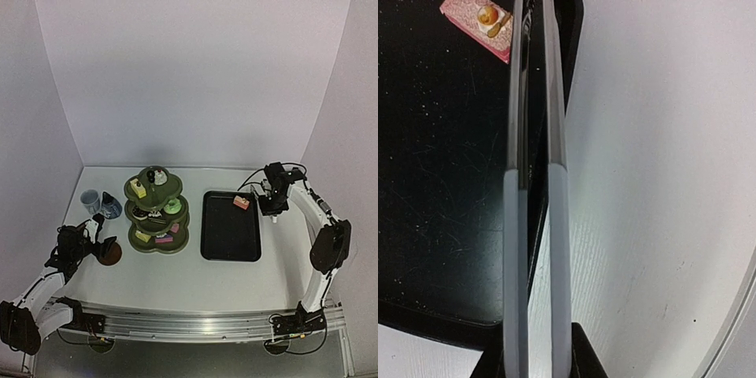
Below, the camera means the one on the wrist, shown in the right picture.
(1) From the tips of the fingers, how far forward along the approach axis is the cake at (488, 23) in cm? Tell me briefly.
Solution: Approx. 13.5 cm.
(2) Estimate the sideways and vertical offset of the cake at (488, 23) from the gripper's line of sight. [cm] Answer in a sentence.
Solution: Move the gripper 3.3 cm left and 12.0 cm up.
